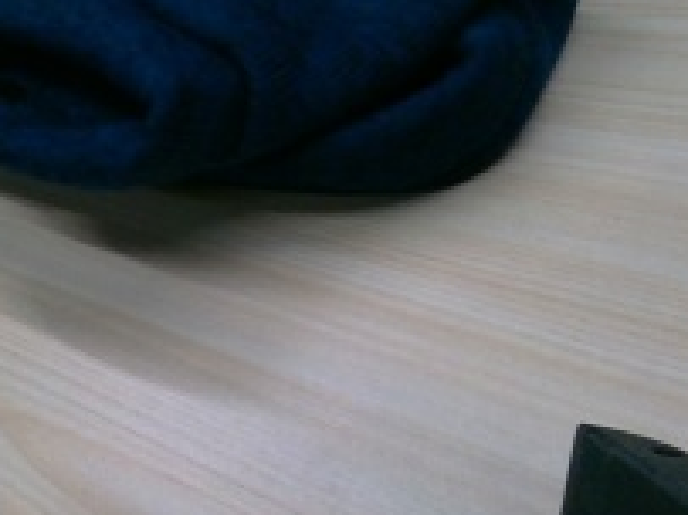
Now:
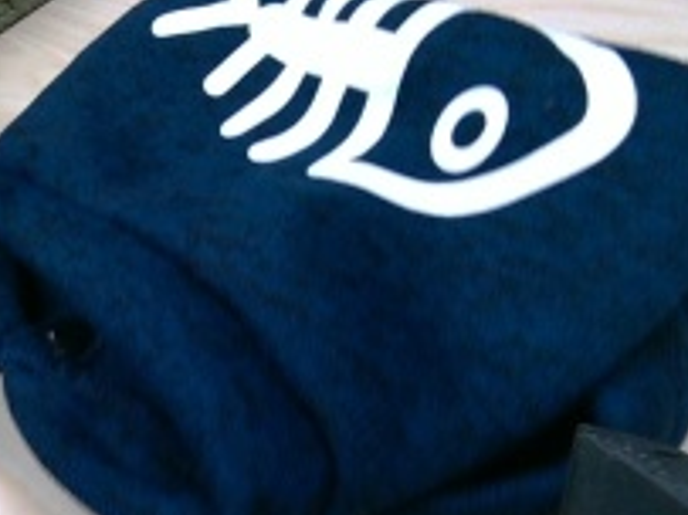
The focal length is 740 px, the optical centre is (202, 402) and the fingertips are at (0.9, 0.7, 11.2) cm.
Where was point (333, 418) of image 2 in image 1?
[241, 43]
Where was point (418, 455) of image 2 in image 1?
[317, 75]
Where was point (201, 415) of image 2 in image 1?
[128, 44]
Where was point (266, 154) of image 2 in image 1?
out of view
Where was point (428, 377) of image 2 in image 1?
[318, 20]
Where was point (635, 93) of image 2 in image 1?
out of view
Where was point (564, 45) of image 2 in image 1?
out of view
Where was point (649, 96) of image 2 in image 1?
out of view
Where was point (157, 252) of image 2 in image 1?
out of view
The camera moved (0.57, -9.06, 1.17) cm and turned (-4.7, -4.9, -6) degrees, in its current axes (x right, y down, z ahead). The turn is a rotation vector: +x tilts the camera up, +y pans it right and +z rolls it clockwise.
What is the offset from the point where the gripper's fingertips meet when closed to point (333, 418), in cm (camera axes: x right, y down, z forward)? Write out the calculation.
In image 1: (241, 43)
Lens distortion: small
Corrected for the turn = (241, 43) rotated by (4.7, 4.9, 6) degrees = (351, -30)
Shift in y = -30 - 418 = -448 px
Pixels from centre = -30 - 402 = -432 px
Depth = (focal length × move down - pixels from centre × move ahead) / shift = (740 × (-9.06) - (-432) × 1.17) / (-448) = (-6704.4 - (-505.44)) / (-448) = -6198.96 / (-448) = 13.8 cm
Right of the camera = (x - centre x) × depth / focal length = (333 - 202) × 13.8 / 740 = 2.4 cm
Down from the camera = (y - centre y) × depth / focal length = (418 - 402) × 13.8 / 740 = 0.3 cm
From the fingertips = (right, down, depth) - fingertips = (2.4, 0.3, 13.8) - (0.9, 0.7, 11.2) = (1.5, -0.4, 2.6) cm
Between the fingers? no
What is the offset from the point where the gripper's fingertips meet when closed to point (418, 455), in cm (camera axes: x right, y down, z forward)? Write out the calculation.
In image 1: (317, 75)
Lens distortion: small
Corrected for the turn = (317, 75) rotated by (4.7, 4.9, 6) degrees = (428, 11)
Shift in y = 11 - 455 = -444 px
Pixels from centre = 11 - 402 = -391 px
Depth = (focal length × move down - pixels from centre × move ahead) / shift = (740 × (-9.06) - (-391) × 1.17) / (-444) = (-6704.4 - (-457.47)) / (-444) = -6246.93 / (-444) = 14.1 cm
Right of the camera = (x - centre x) × depth / focal length = (418 - 202) × 14.1 / 740 = 4.1 cm
Down from the camera = (y - centre y) × depth / focal length = (455 - 402) × 14.1 / 740 = 1.0 cm
From the fingertips = (right, down, depth) - fingertips = (4.1, 1.0, 14.1) - (0.9, 0.7, 11.2) = (3.2, 0.3, 2.9) cm
Between the fingers? no
